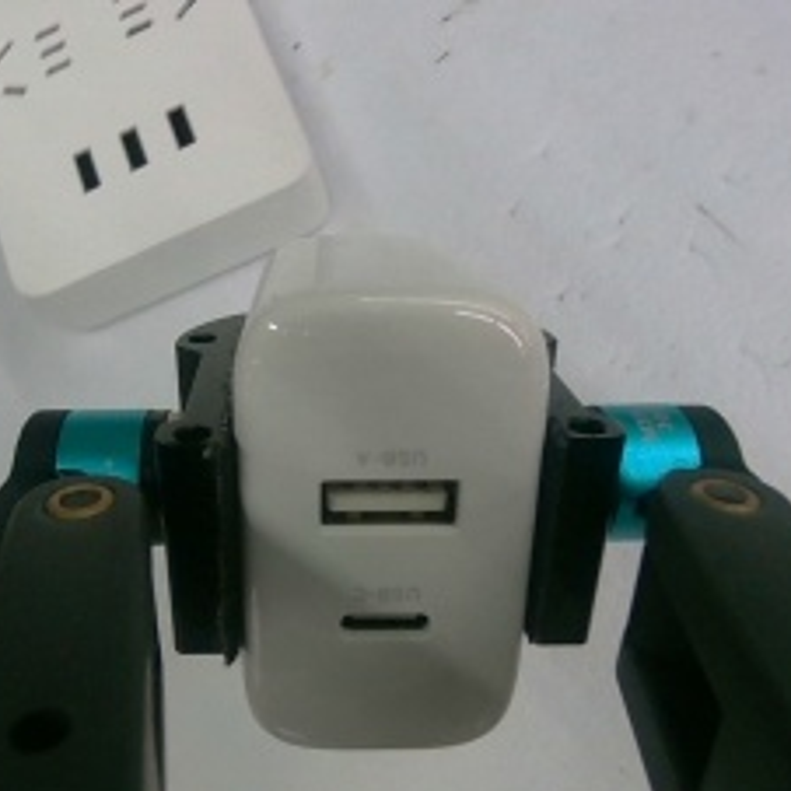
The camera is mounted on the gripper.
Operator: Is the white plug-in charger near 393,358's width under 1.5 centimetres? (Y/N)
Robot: N.
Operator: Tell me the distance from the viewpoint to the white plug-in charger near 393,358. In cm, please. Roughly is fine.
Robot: 8 centimetres.
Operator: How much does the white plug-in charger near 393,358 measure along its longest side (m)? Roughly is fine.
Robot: 0.06 metres.
